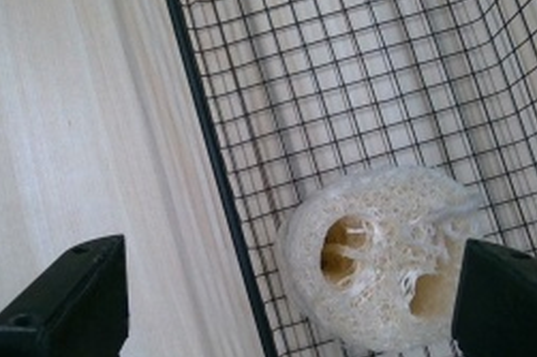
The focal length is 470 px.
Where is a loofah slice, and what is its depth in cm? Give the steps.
Position in the image: (379, 259)
Edges: (345, 342), (404, 165)
Span in the image = √((404 − 345)² + (342 − 165)²) = 187 px
Real span ≈ 5.9 cm
Distance from the camera = focal length × real span ÷ span in the image = 470 × 5.9 ÷ 187 = 14.8 cm
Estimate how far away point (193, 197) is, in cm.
23.2
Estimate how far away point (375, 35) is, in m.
0.237
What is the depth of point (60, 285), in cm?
7.7
